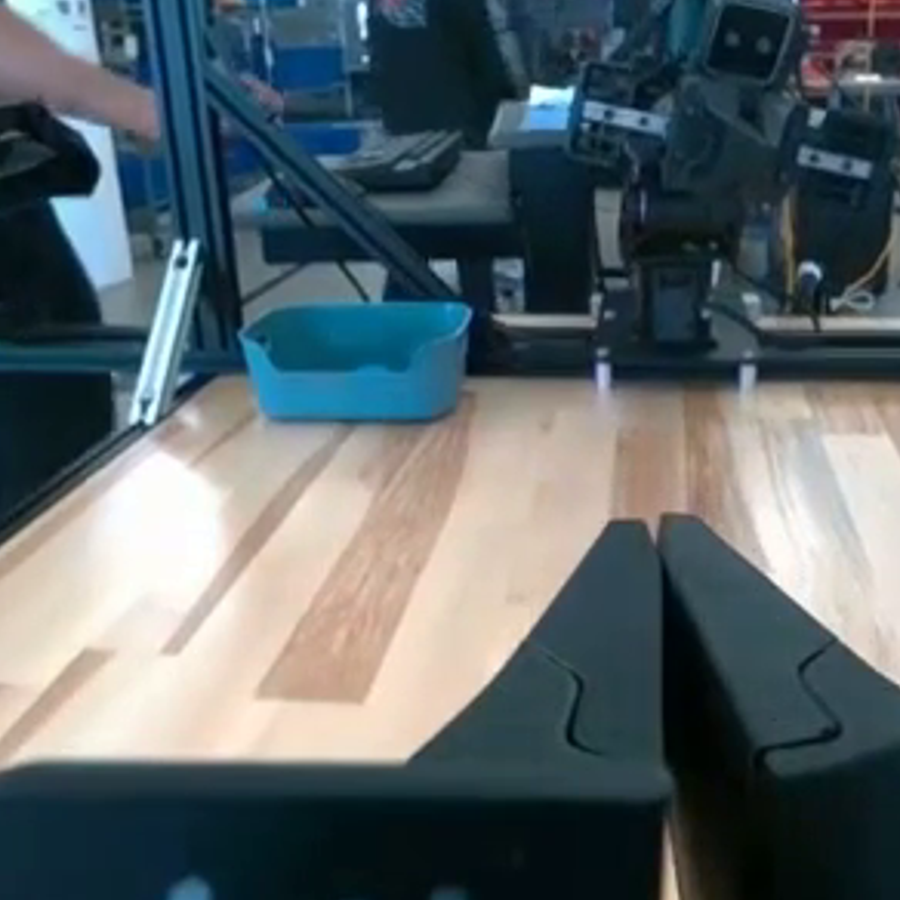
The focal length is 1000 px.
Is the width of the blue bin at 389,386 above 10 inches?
No.
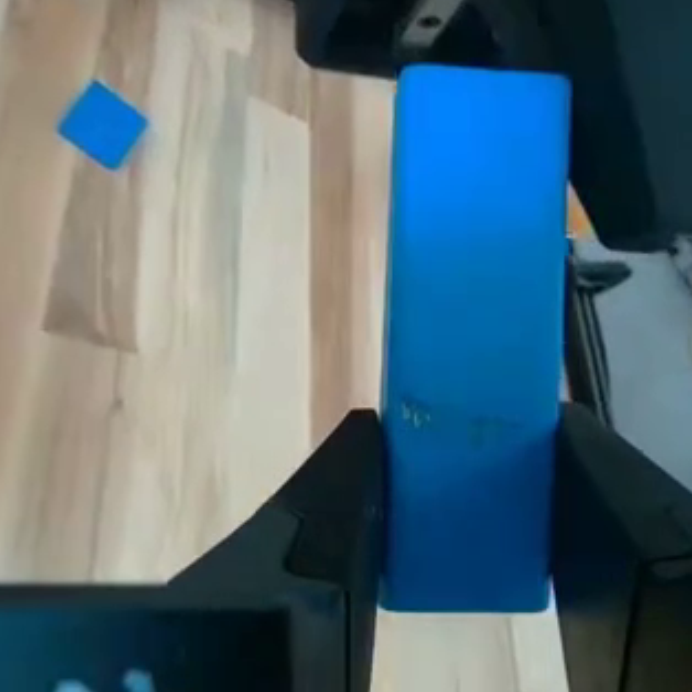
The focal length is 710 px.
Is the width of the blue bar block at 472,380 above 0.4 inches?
Yes.
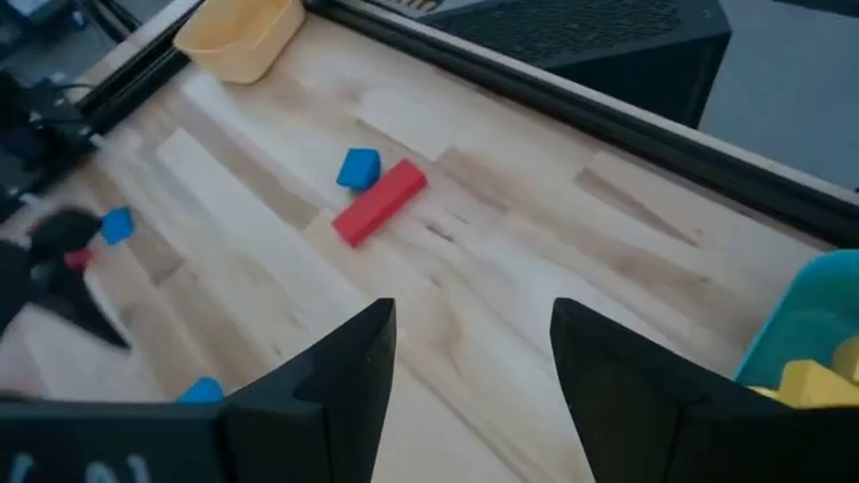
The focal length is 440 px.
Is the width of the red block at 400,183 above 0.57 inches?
Yes.
